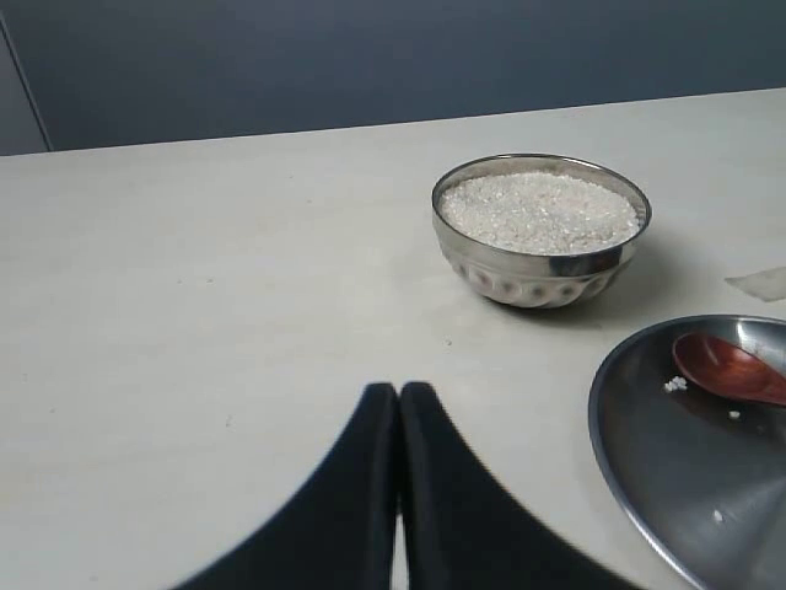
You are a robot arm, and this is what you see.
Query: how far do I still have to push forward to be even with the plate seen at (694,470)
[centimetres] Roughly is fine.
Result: The forward offset of the plate from the gripper's fingertips along the gripper's pointing direction is 14 cm.
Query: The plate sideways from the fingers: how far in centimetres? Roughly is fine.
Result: The side-to-side move that centers the gripper on the plate is 15 cm to the right.
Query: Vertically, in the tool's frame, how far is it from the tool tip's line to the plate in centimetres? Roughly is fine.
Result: According to the wrist camera, the plate sits relative to the claw's center line at 13 cm down.
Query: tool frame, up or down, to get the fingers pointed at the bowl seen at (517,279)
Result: In the gripper's own frame, pointing straight at the bowl seen at (517,279) requires the gripper to move down.
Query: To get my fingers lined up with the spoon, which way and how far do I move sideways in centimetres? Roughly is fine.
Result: The left-right offset of the spoon with respect to the end effector is 18 cm to the right.
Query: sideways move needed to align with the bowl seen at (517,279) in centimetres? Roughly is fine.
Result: The left/right gap between the gripper fingers and the bowl measures 7 cm to the right.
